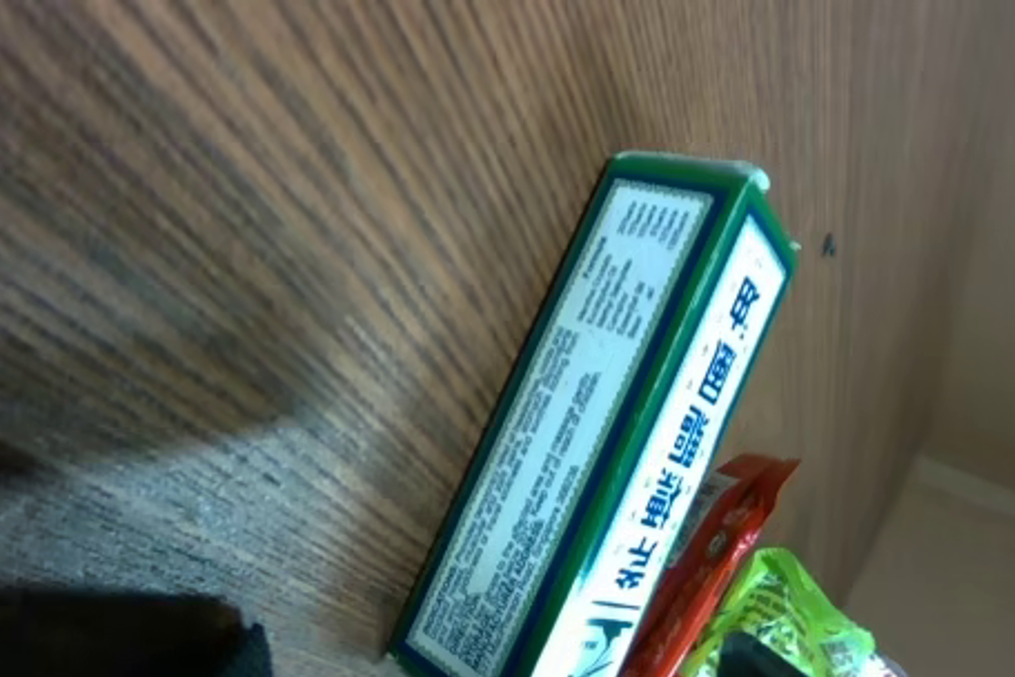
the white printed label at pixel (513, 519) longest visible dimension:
3.3 inches
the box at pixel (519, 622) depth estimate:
4.4 inches
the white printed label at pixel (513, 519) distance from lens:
4.6 inches
